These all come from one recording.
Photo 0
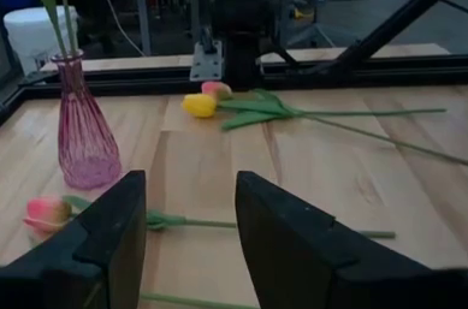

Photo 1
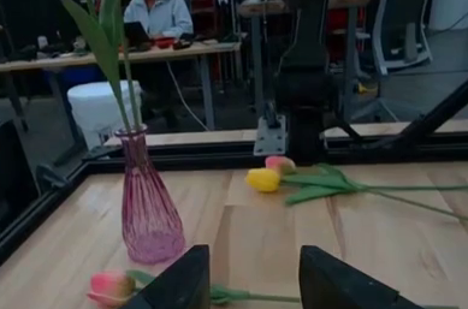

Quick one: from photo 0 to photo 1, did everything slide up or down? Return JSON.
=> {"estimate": "down"}
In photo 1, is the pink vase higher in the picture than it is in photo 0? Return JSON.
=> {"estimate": "no"}
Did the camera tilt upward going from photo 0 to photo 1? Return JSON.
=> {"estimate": "yes"}
